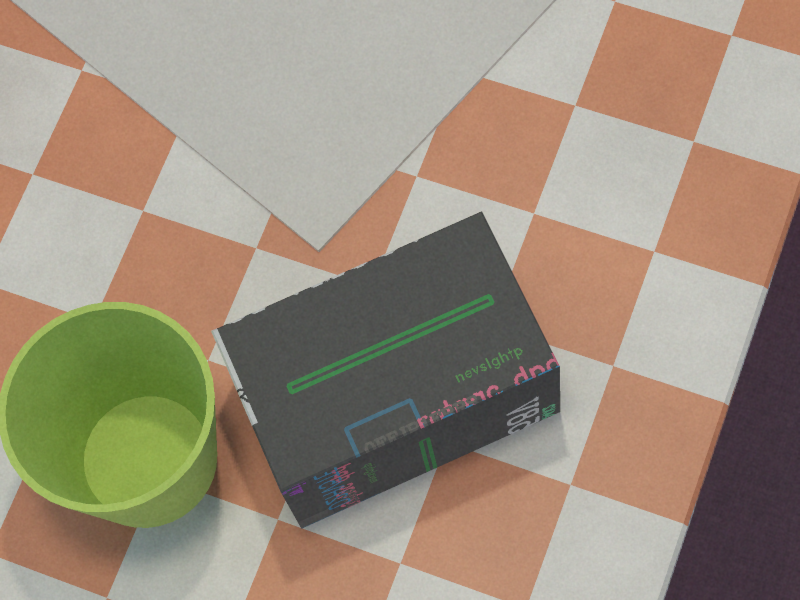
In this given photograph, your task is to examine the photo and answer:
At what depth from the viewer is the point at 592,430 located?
811 mm

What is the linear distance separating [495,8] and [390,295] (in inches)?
6.92

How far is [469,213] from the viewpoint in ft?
2.785

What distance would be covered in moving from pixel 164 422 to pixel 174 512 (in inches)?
1.87

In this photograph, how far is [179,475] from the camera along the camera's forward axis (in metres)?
0.736

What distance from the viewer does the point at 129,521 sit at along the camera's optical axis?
30.65 inches

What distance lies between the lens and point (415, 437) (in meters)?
0.759

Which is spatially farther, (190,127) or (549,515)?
(190,127)

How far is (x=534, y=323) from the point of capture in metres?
0.762

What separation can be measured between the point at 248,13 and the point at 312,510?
9.49 inches

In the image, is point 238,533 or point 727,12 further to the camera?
point 727,12

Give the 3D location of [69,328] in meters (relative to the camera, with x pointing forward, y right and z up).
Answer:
(0.767, -0.131, -0.011)

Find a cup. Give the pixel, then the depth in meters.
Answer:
(112, 415), 0.826 meters

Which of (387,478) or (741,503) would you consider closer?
(387,478)

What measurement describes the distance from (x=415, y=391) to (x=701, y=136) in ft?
0.628

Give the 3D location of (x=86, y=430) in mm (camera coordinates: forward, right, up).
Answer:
(820, -132, -55)

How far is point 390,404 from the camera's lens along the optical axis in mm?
756

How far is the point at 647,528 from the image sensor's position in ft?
2.608
